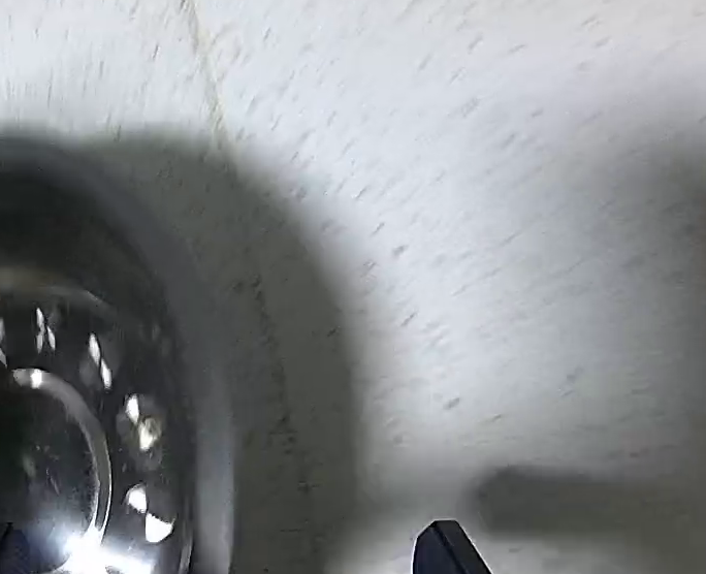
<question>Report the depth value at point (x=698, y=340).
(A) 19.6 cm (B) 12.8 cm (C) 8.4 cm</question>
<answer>B</answer>
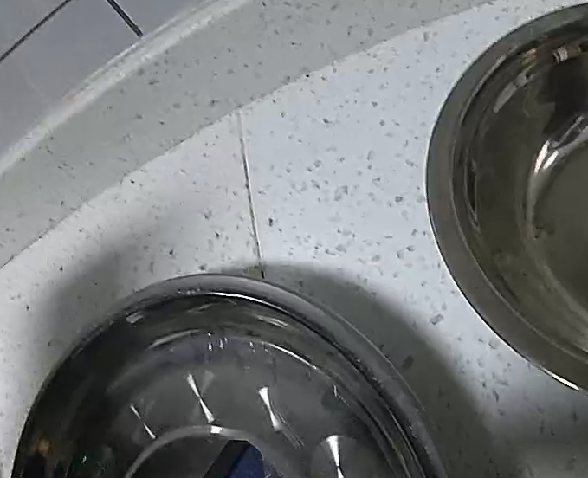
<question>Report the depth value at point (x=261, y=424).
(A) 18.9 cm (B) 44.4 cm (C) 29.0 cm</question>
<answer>C</answer>
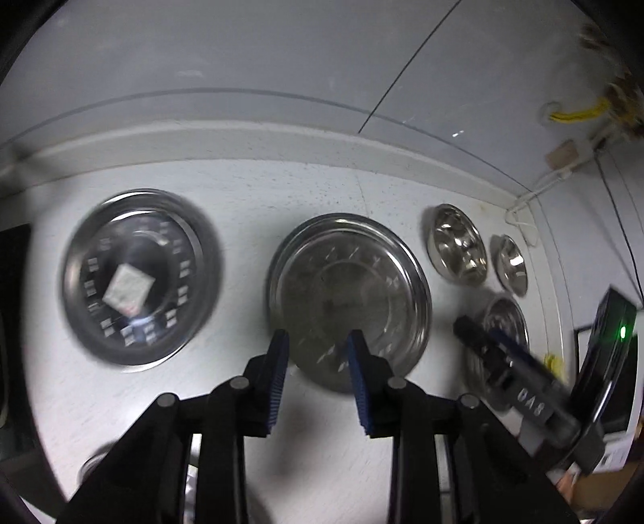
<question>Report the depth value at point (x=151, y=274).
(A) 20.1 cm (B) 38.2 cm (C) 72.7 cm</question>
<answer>A</answer>
